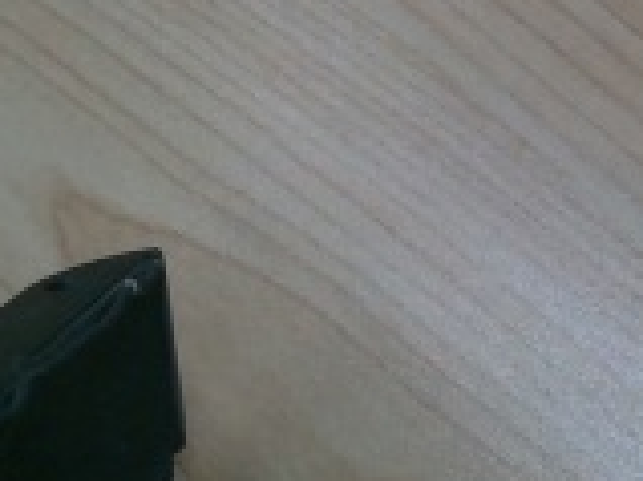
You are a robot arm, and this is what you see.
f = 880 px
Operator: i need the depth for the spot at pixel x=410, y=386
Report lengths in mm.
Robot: 108
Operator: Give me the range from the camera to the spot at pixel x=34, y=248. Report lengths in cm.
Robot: 12.7
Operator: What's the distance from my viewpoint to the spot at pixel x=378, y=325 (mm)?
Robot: 112
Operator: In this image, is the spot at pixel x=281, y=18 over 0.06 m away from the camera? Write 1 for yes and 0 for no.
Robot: 1
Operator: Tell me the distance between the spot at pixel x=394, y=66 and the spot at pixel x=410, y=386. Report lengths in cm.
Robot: 4.8
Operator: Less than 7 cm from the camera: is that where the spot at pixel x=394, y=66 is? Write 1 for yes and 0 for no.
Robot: 0
